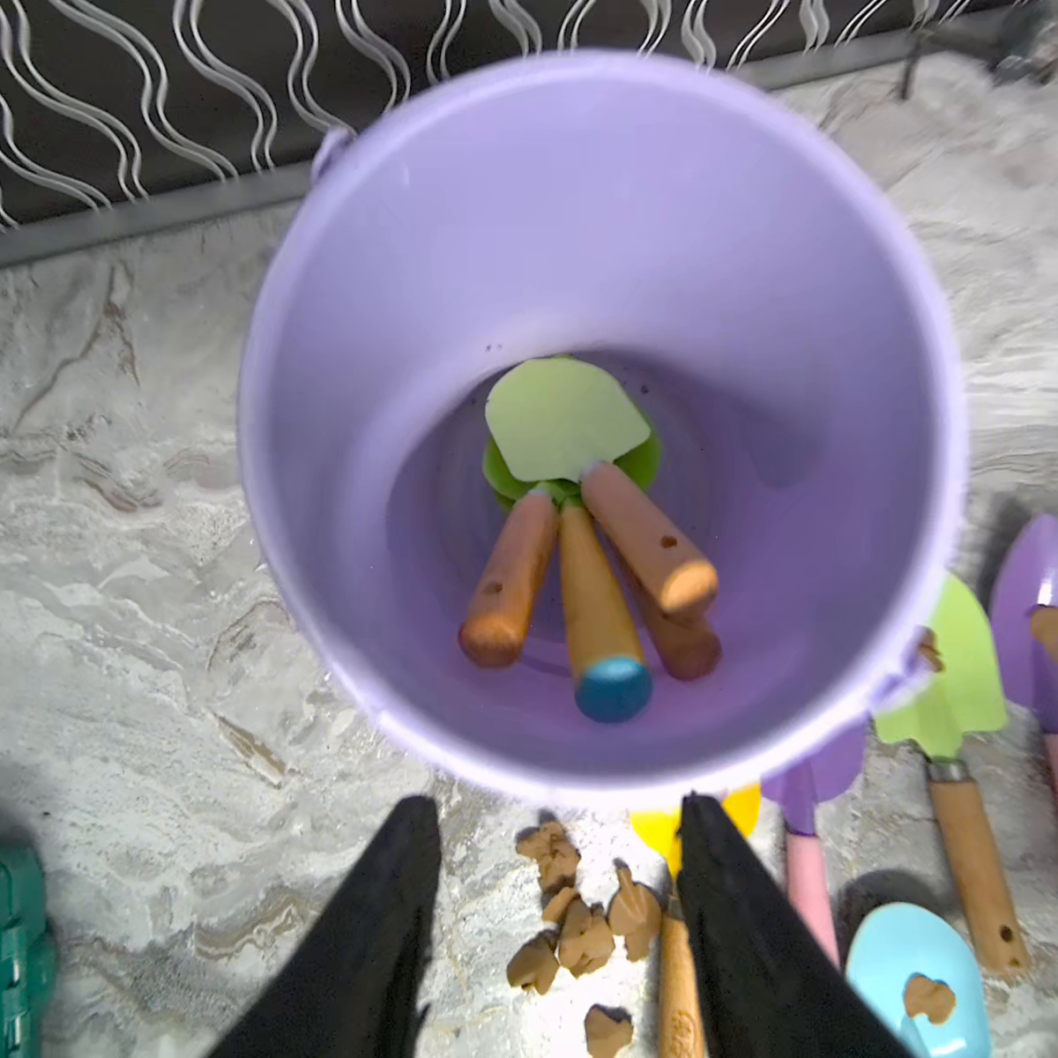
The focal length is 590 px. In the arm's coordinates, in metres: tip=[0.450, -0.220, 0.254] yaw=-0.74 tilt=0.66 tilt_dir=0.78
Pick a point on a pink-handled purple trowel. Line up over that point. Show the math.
Pink-handled purple trowel: at (1052, 626)
Going straight down, the gripper lands at: (559, 753)
Error right in the image ~ 0.286 m
Error up in the image ~ 0.029 m
Image right, in the arm's axes = (cos(yaw), sin(yaw)) = (cos(-0.74), sin(-0.74)) = (0.738, -0.674)
Image up, in the arm's axes = (-sin(yaw), cos(yaw)) = (0.674, 0.738)
Move = error right * image right + error up * image up = 0.286 * (0.738, -0.674) + 0.029 * (0.674, 0.738) = (0.231, -0.171) m
New position = tip + move = (0.450, -0.220) + (0.231, -0.171) = (0.681, -0.391) m
Distance to move = sqrt(0.231**2 + (-0.171)**2) = 0.287 m
Lined up before moving (within 0.02 m)? 0.287 >= 0.02, so no
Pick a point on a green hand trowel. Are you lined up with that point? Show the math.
Green hand trowel: at (958, 707)
Going straight down, the gripper lands at: (559, 753)
Error right in the image ~ 0.226 m
Error up in the image ~ -0.012 m (measured parallel to the ground, though from here the point appears above the landing spot)
Image right, in the arm's axes = (cos(yaw), sin(yaw)) = (cos(-0.74), sin(-0.74)) = (0.738, -0.674)
Image up, in the arm's axes = (-sin(yaw), cos(yaw)) = (0.674, 0.738)
Move = error right * image right + error up * image up = 0.226 * (0.738, -0.674) + (-0.012) * (0.674, 0.738) = (0.159, -0.161) m
New position = tip + move = (0.450, -0.220) + (0.159, -0.161) = (0.609, -0.381) m
Distance to move = sqrt(0.159**2 + (-0.161)**2) = 0.226 m
Lined up (within 0.02 m)? 0.226 >= 0.02, so no
